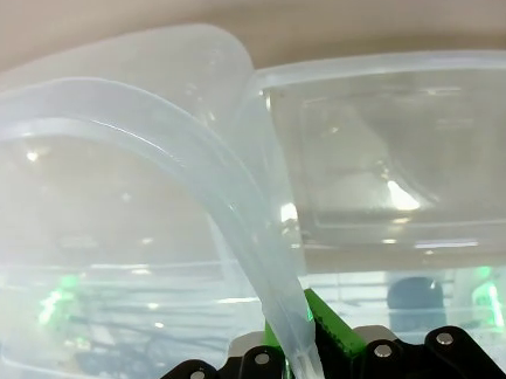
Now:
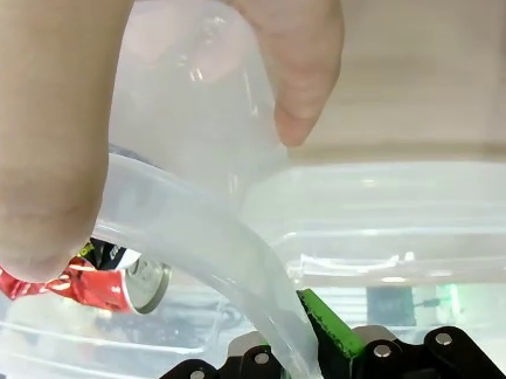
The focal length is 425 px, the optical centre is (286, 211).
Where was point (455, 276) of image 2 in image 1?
[499, 252]
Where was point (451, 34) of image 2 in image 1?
out of view
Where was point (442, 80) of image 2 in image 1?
out of view
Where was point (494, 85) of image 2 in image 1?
out of view
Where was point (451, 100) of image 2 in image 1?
out of view
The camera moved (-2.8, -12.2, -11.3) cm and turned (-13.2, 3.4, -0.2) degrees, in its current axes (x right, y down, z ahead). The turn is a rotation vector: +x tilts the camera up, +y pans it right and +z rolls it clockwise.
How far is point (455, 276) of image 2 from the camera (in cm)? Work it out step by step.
Same point in image 1: (499, 252)
Lens distortion: too large to triangulate
Depth ~ 47.7 cm
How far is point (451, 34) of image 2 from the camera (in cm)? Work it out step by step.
Same point in image 1: out of view, so can't triangulate
Depth ~ 27.6 cm
